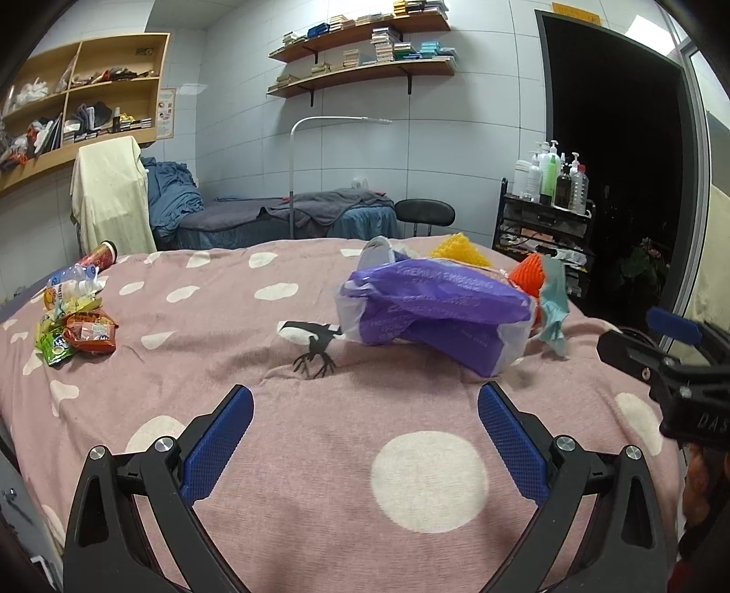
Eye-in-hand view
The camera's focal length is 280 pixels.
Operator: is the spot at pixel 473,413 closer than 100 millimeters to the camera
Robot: no
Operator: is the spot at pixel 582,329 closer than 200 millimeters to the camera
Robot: no
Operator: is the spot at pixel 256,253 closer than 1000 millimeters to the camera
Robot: yes
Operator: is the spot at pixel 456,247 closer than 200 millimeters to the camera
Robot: no
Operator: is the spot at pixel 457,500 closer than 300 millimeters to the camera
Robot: yes
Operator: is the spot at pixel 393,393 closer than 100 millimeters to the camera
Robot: no
